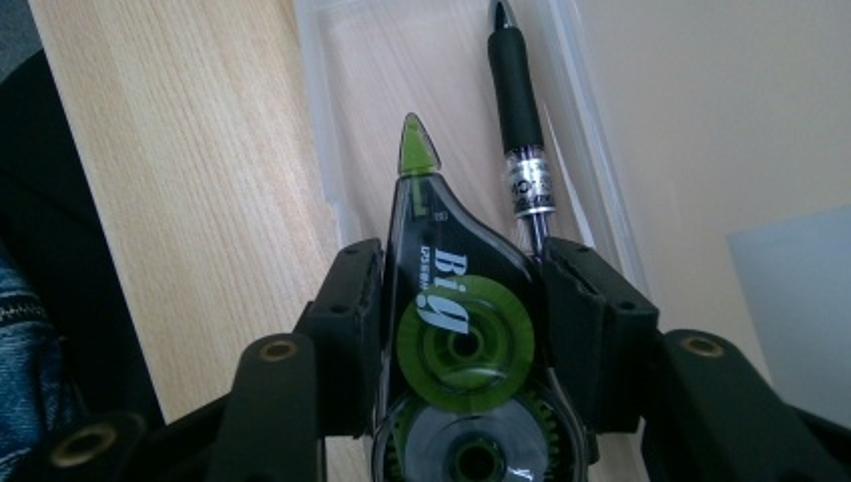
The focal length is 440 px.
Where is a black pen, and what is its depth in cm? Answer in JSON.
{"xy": [530, 181], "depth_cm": 12.9}
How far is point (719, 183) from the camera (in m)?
0.13
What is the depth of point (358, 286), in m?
0.08
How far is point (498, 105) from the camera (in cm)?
13.4
